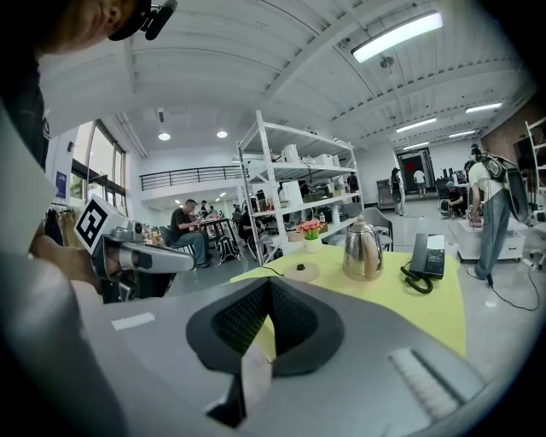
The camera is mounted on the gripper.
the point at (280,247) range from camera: 1.2 m
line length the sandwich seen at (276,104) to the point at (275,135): not in this picture
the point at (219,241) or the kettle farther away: the point at (219,241)
